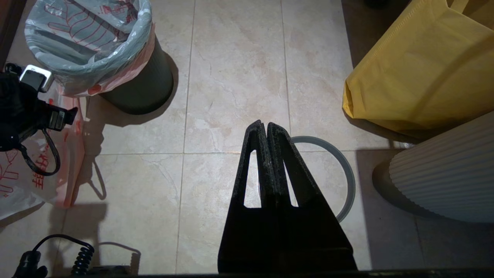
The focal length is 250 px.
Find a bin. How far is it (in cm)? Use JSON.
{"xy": [138, 87], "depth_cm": 61.4}
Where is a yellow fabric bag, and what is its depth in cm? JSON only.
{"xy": [417, 70], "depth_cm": 48.8}
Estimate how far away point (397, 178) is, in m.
0.559
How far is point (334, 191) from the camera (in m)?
0.664
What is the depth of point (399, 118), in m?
0.598
